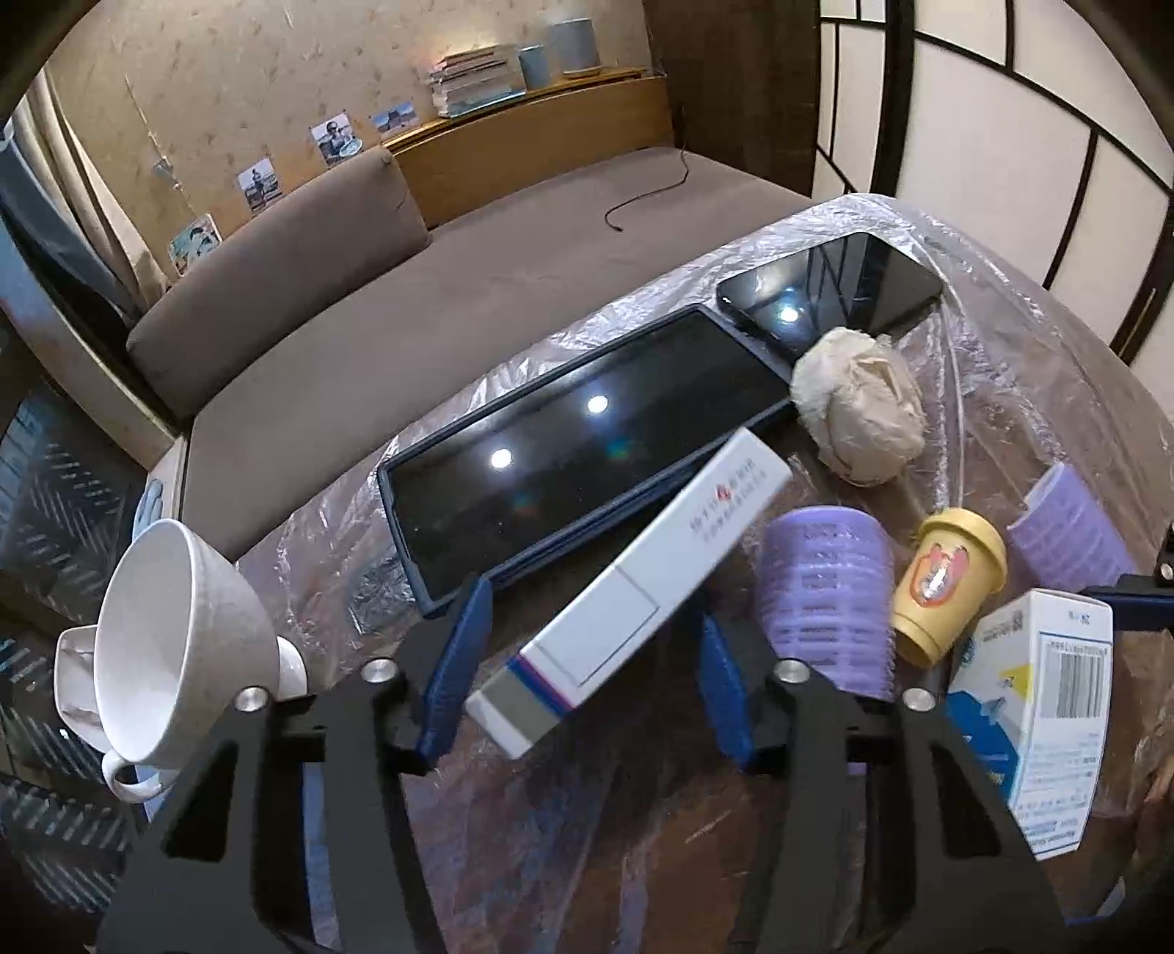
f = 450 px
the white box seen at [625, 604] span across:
1.5 centimetres
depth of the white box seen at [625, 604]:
8.0 centimetres
